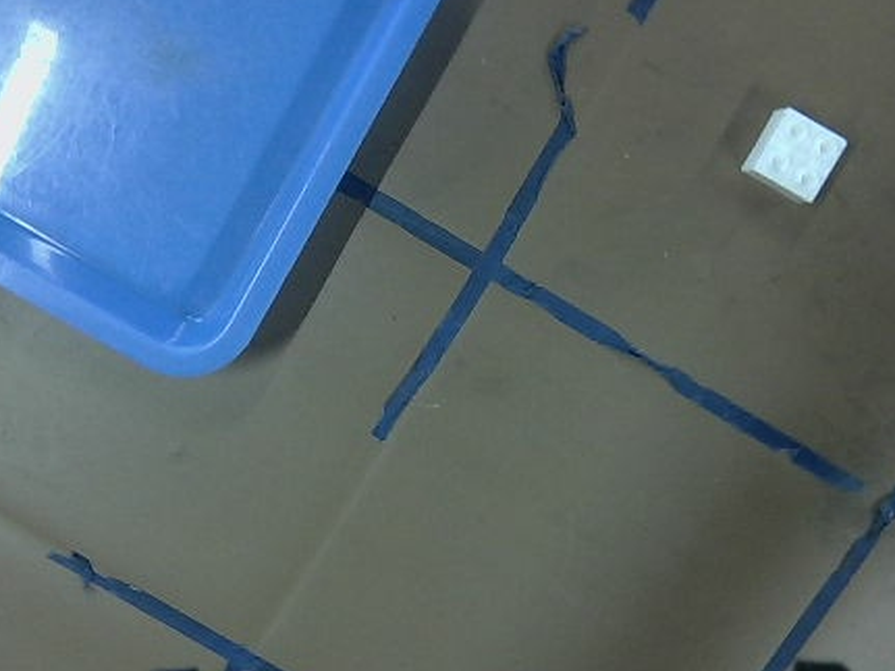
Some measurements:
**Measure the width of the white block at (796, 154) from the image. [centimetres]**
about 3.6 cm

